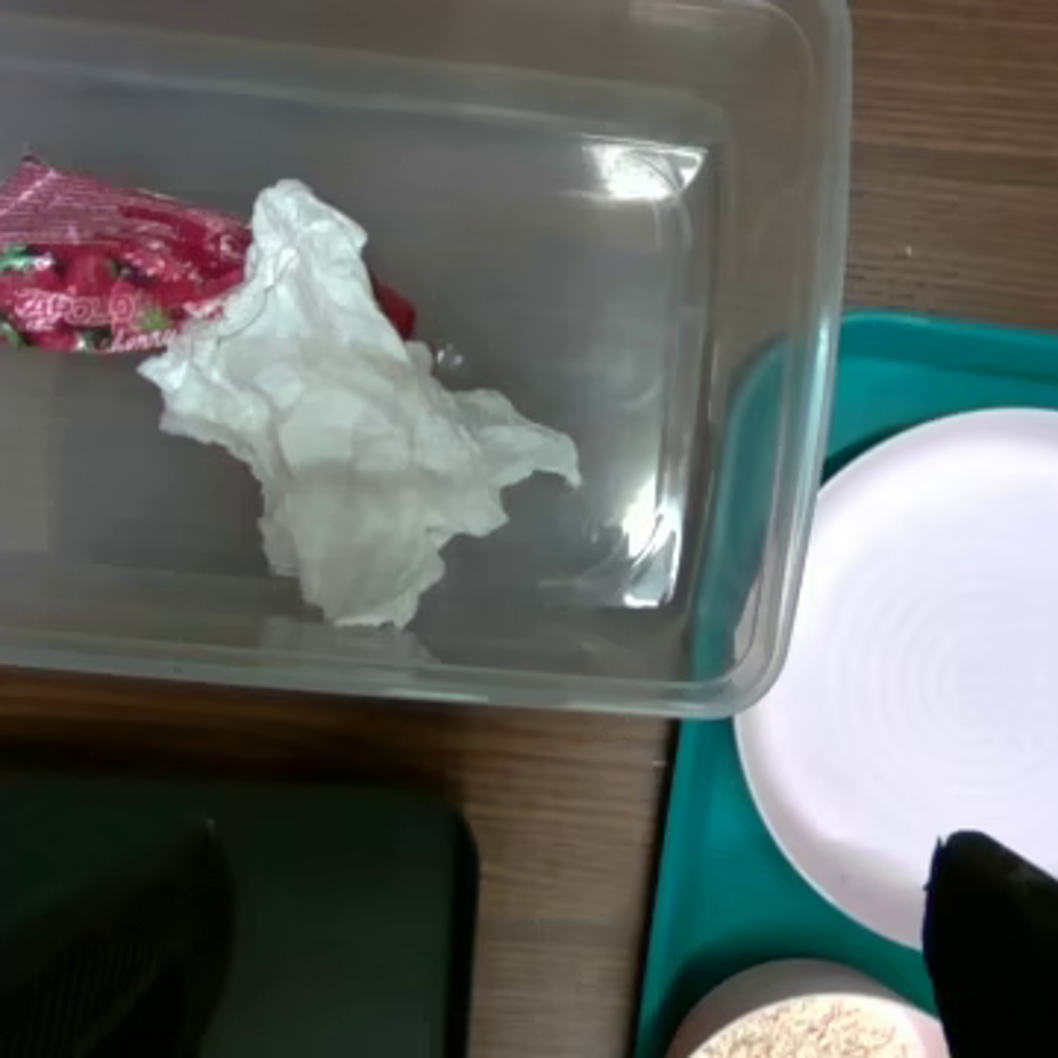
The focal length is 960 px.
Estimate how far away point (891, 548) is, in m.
0.328
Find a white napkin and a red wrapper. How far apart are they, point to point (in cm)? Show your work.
White napkin: at (383, 454), depth ~ 28.4 cm
Red wrapper: at (107, 263), depth ~ 27.4 cm
Offset in the image plane ~ 9.5 cm
Depth offset = 28.4 - 27.4 = 1.0 cm
Total distance = sqrt(offset in the image plane**2 + depth offset**2) = sqrt(9.5**2 + 1.0**2) = 9.6 cm
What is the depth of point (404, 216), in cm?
32.0
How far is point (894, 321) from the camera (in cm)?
31.7
